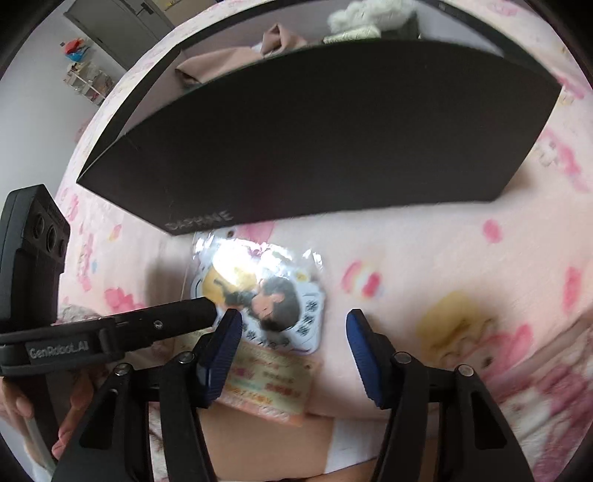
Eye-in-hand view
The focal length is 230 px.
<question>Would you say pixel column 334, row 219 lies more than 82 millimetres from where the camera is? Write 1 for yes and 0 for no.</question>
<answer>1</answer>
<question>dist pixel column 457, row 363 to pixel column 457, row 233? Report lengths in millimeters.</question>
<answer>My estimate is 89 millimetres.</answer>
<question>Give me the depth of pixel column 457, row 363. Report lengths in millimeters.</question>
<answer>Approximately 109 millimetres.</answer>
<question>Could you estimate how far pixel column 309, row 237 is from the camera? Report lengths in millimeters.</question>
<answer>Estimated at 167 millimetres.</answer>
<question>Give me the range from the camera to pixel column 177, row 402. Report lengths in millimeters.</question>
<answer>It's roughly 52 millimetres from the lens.</answer>
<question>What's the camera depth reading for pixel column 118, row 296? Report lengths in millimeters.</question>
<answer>Close to 221 millimetres.</answer>
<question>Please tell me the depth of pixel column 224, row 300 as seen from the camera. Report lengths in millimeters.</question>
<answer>I'd estimate 178 millimetres.</answer>
